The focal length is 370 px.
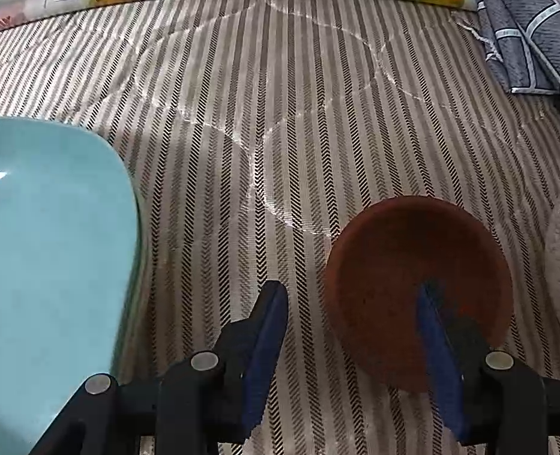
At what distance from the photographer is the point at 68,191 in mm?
140

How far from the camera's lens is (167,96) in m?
0.188

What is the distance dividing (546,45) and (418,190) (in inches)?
5.06

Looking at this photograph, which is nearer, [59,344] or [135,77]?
[59,344]

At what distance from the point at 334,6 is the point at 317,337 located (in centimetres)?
21.3

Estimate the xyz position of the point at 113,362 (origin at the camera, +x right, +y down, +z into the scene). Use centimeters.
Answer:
(-5.1, 4.0, 9.7)

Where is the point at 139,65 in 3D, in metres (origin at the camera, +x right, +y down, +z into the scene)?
(-0.089, -0.094, 0.197)

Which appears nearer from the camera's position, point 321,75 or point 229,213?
point 229,213

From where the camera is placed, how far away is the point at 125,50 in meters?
0.202

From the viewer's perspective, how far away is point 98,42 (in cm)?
20.6

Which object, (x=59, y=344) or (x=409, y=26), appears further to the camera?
(x=409, y=26)

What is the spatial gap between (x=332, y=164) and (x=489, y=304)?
96mm

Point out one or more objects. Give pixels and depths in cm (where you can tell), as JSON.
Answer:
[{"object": "light blue plate", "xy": [20, 273]}, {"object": "small brown dish", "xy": [406, 279], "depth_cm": 13.6}]

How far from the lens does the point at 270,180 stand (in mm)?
168

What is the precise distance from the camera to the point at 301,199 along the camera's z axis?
165 millimetres

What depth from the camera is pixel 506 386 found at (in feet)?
0.200

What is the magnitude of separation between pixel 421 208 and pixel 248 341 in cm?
8.2

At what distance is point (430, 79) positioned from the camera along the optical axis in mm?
199
